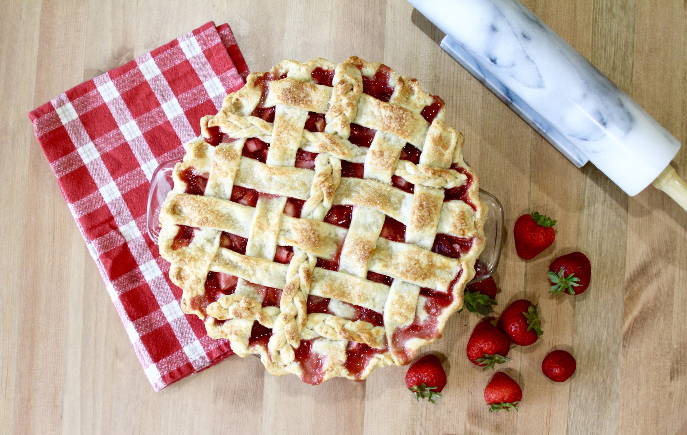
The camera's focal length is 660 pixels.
1. Relative to the camera, is the red and white checkered towel near (119,173) nearer than the lattice crust near (330,257)? Reply YES or NO.
NO
2. I'd like the distance from the camera to the clear glass pie dish near (487,198). Report lengths in centimetres. A rough figure will do.
55
3. What's the z-distance of the red strawberry near (426,379) from the camera (centimetres)? A rough figure will do.
58
